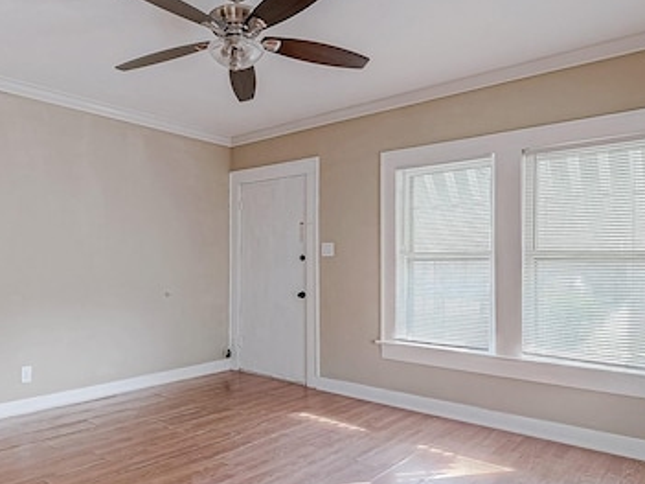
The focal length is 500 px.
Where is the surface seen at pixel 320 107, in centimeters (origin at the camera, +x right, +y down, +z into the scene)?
(-5, -121, 463)

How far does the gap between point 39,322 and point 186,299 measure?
5.01 ft

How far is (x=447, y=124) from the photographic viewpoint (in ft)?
13.7

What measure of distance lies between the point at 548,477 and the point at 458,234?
1802mm

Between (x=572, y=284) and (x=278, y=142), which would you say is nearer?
(x=572, y=284)

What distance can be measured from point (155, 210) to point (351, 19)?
2.76 meters

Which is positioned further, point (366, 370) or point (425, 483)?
point (366, 370)

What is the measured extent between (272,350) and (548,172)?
3.00 m

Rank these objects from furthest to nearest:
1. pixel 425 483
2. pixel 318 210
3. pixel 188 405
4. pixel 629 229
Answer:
pixel 318 210 > pixel 188 405 > pixel 629 229 > pixel 425 483

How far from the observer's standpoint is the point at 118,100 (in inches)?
166

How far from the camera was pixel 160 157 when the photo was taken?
15.9ft

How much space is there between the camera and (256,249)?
5.38m

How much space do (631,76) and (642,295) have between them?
1.38 metres

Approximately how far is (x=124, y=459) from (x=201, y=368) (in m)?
2.17

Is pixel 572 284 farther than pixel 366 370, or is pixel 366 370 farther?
pixel 366 370

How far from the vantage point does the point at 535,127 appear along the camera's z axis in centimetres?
379

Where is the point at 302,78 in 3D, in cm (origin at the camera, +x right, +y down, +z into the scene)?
(-18, -123, 383)

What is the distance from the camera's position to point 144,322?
4642mm

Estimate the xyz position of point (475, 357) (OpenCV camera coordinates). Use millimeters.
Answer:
(1118, 879, 3974)

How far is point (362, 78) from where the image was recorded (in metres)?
3.92

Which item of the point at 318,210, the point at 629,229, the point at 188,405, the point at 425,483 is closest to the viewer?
the point at 425,483

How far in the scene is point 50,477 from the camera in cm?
266

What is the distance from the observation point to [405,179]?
4.44 meters
